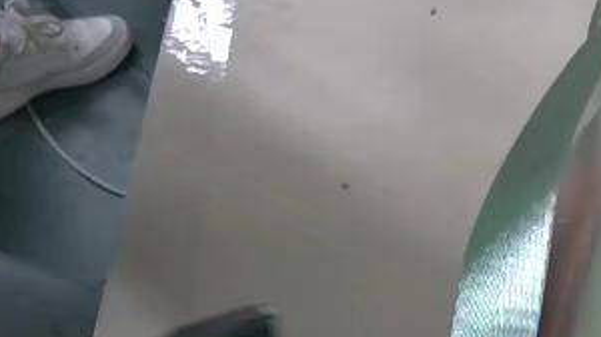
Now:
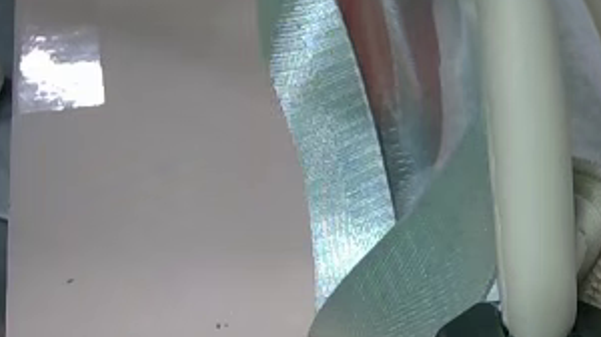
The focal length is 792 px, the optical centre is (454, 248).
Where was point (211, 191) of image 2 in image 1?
out of view
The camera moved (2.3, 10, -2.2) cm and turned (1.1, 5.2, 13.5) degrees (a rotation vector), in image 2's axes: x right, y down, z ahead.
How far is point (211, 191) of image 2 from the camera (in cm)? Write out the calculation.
In image 1: out of view, so can't triangulate
Depth by eye ≈ 26.6 cm
